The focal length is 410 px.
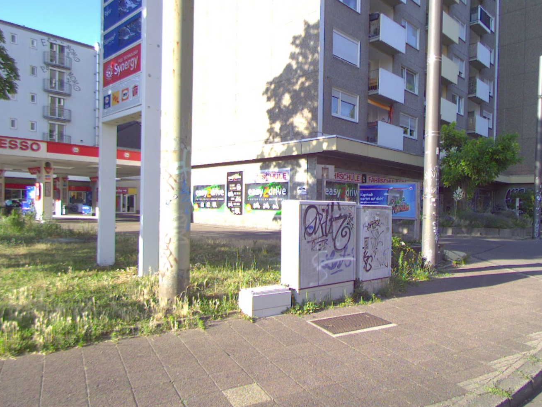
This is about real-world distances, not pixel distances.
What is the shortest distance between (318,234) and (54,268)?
4647 millimetres

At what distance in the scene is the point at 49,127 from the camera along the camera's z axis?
49.8 meters

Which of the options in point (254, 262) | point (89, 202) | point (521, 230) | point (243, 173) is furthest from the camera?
point (89, 202)

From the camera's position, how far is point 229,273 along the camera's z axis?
6666mm

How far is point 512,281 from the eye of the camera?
24.4ft

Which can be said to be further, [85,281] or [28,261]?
[28,261]

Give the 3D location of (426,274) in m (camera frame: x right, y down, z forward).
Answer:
(2.99, 1.30, 7.73)

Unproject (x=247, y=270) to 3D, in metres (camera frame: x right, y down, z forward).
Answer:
(-0.39, 1.08, 6.91)

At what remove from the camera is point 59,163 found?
2814 centimetres

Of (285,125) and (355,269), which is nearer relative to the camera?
(355,269)

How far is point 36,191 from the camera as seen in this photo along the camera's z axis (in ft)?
83.5

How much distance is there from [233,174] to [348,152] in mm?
7521

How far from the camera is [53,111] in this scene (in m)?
49.9

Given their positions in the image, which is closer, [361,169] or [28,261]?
[28,261]

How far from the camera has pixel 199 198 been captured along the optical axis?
87.1ft

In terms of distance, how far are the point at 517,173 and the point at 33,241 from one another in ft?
119

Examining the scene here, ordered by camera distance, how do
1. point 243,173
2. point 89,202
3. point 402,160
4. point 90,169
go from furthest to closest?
point 89,202 → point 90,169 → point 243,173 → point 402,160

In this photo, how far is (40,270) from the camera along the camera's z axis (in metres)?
7.07

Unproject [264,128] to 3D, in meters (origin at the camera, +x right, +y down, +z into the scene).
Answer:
(-0.28, -3.79, 21.80)

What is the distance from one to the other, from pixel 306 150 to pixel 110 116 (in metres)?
12.2

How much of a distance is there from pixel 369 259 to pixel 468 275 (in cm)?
305

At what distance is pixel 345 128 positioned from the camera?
20.6m

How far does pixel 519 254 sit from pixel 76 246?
1220 centimetres
